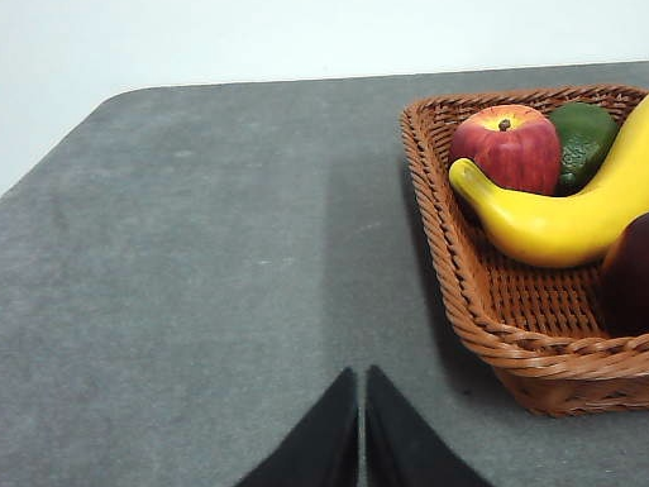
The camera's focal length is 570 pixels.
I want to know how far the point at (587, 313) is from the camera. Reply in plain English. 29.3 centimetres.
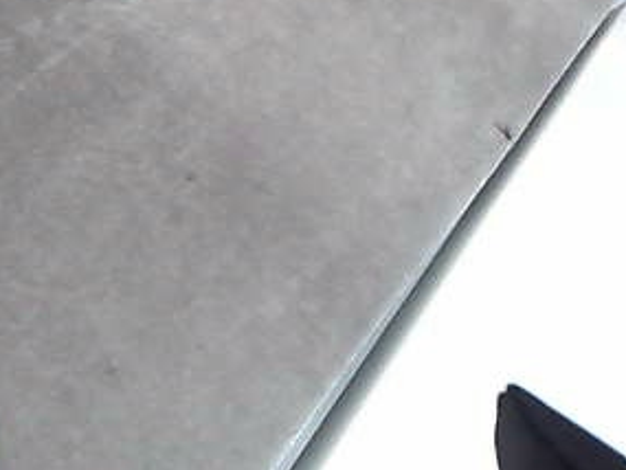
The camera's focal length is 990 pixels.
I want to know how far the point at (317, 354) is from the camera. Reply in plain English. 34.3 centimetres.
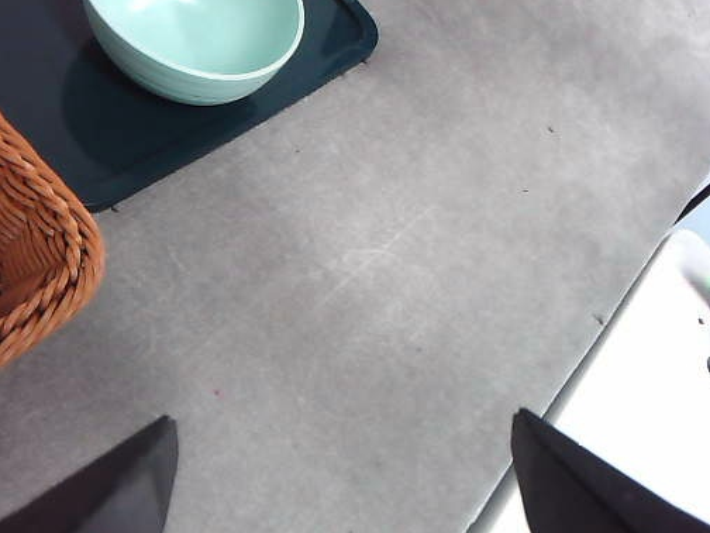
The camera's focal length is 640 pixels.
I want to know how far the point at (240, 151) is from the camera. Reply in plain English. 38.5 centimetres.
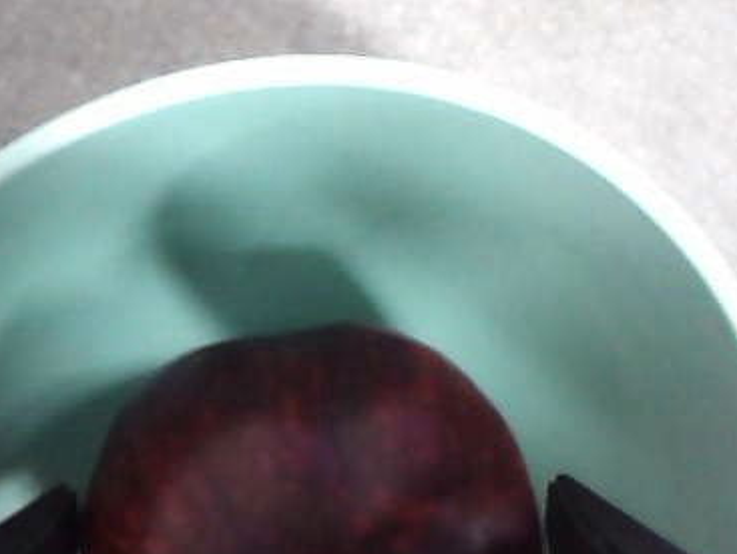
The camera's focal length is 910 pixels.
I want to know how far the point at (125, 298) is from the camera. Reply in plain English. 14.2 centimetres.
